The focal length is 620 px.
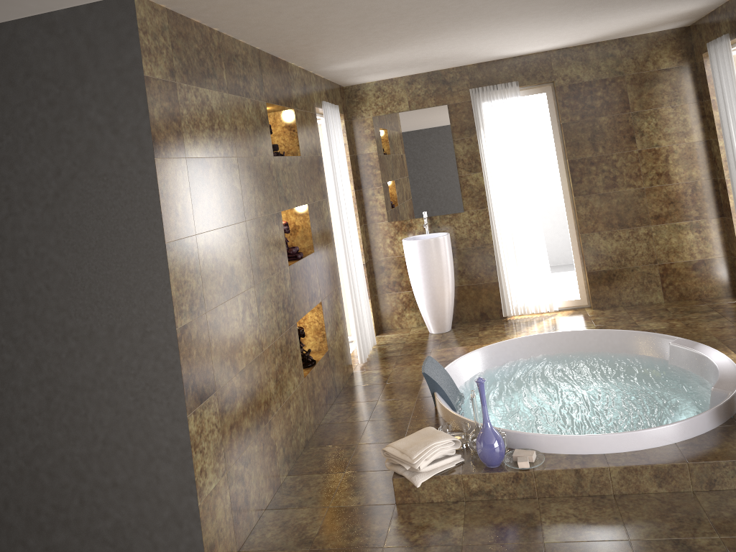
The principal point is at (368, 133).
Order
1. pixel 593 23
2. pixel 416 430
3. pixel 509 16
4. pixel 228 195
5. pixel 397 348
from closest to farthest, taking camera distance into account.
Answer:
pixel 228 195
pixel 416 430
pixel 509 16
pixel 593 23
pixel 397 348

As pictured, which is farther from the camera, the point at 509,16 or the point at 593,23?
the point at 593,23

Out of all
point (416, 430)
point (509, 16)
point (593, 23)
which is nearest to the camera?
point (416, 430)

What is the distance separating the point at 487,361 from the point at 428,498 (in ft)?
5.27

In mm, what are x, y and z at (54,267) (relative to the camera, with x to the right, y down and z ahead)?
(-1357, 584, 2693)

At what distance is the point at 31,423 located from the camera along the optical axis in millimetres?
2692

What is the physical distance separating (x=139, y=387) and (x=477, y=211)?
4.06 metres

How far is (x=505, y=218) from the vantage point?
600 cm

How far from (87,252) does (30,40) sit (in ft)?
3.19

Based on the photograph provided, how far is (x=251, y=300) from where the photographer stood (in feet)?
11.0

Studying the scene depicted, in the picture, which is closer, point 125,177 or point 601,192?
point 125,177

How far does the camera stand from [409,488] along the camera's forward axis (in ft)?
9.76

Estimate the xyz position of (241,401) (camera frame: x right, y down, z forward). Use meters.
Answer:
(-0.62, 1.32, 3.05)

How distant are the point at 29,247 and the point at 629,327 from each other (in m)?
4.54

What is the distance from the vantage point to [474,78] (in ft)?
20.2

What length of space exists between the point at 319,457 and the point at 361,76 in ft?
11.0

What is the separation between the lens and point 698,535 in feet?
7.98

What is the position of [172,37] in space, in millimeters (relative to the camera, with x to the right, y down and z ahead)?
(-924, -452, 2940)

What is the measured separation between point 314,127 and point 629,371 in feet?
9.40

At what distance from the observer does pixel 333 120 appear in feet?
18.3

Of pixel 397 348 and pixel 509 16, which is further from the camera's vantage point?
pixel 397 348

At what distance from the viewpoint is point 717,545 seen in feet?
7.75

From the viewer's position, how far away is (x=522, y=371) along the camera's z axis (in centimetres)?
428
